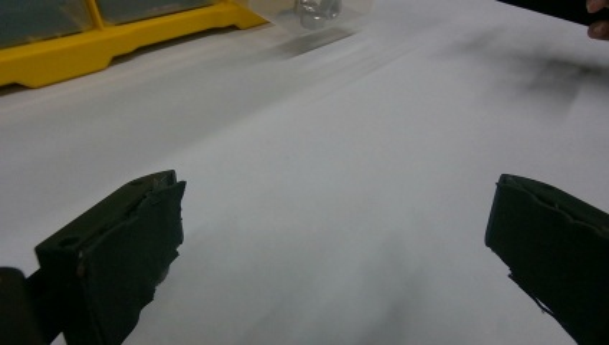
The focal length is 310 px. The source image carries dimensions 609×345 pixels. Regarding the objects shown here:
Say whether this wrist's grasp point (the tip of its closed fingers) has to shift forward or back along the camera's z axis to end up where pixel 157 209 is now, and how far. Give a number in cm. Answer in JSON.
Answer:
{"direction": "back", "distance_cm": 3.8}

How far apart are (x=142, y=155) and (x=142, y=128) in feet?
0.089

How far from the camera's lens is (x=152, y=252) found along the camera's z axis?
73 millimetres

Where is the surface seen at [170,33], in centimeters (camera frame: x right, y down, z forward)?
(-12.1, -12.6, 28.0)

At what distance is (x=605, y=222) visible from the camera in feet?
0.209

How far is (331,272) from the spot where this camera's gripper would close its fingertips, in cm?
5.3

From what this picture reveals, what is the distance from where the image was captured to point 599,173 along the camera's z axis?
22.4 cm

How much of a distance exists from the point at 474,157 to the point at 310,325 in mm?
168

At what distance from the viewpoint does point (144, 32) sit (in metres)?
0.261

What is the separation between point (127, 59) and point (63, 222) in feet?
0.556

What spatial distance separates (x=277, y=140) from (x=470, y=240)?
131 mm

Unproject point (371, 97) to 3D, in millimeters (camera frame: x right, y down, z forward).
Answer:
(56, -64, 264)

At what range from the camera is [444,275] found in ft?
0.504

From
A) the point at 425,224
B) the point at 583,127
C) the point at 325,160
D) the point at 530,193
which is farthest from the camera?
the point at 583,127

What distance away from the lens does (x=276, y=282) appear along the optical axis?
0.142 m

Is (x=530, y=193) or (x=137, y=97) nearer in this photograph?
(x=530, y=193)

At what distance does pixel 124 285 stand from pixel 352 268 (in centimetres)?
10.8

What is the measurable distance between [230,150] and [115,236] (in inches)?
5.53

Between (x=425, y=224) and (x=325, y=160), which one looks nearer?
(x=425, y=224)

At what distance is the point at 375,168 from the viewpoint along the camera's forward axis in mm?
202

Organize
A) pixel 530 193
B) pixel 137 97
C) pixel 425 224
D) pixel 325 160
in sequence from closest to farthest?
pixel 530 193 → pixel 425 224 → pixel 325 160 → pixel 137 97

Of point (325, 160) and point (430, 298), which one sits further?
point (325, 160)

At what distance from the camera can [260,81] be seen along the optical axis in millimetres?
262

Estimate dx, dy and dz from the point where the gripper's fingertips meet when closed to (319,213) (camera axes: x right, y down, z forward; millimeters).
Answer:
(-1, 15, 58)

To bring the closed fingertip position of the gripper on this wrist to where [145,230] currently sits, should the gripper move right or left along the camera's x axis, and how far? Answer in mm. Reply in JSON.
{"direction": "left", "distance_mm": 46}

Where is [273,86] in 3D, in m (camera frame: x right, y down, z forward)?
(-0.026, -0.071, 0.258)

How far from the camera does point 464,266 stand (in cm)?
15.8
